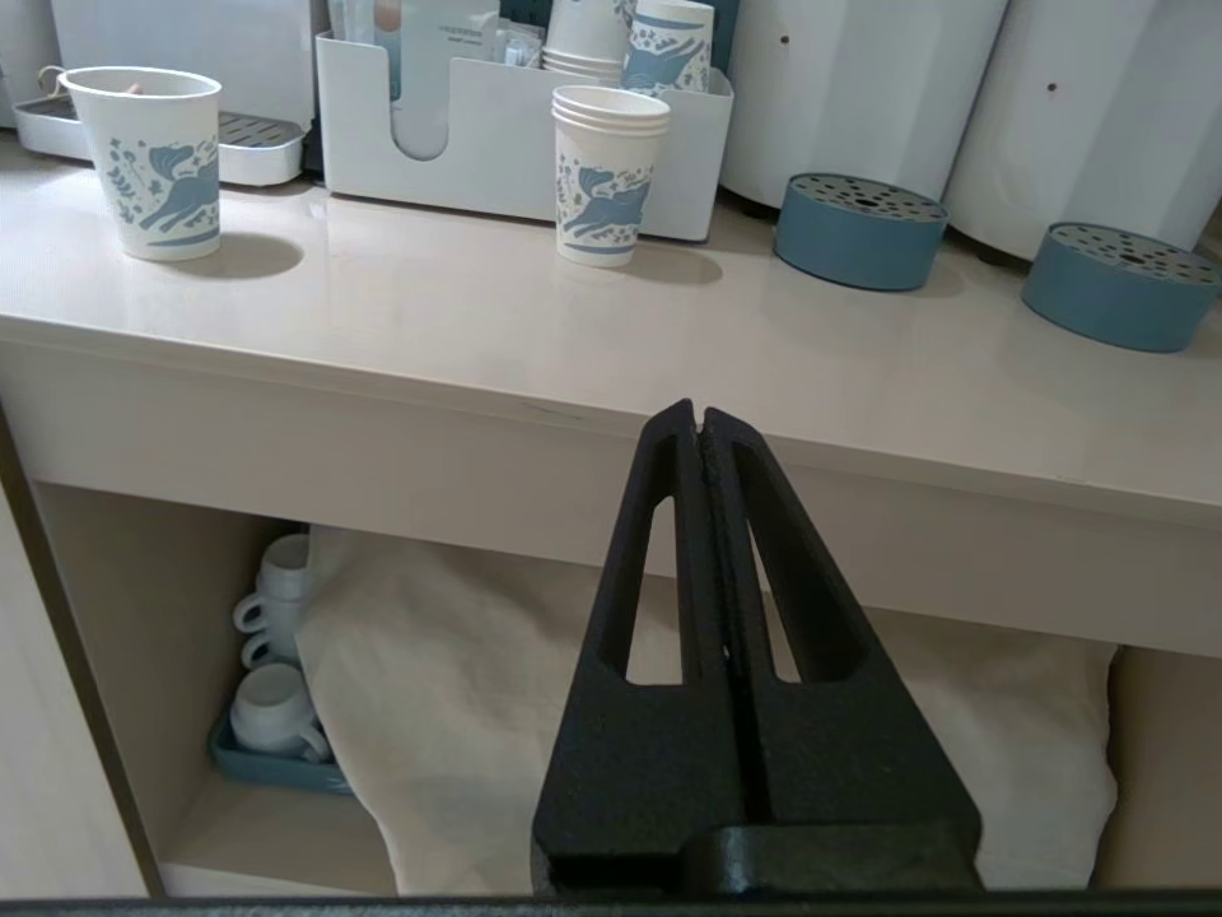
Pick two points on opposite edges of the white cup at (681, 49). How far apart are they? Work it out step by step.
Physical span ≈ 5.4 cm
Edges: (630, 46), (711, 51)
Span in pixels = √((711 - 630)² + (51 - 46)²) = 81 px
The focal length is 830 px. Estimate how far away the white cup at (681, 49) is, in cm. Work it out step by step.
Depth = focal length × physical span / span in pixels = 830 × 5.4 / 81 = 55.3 cm
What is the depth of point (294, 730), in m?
0.717
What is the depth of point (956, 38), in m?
0.604
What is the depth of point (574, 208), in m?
0.528
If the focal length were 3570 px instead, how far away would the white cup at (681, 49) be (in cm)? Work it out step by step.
Depth = focal length × physical span / span in pixels = 3570 × 5.4 / 81 = 238.0 cm
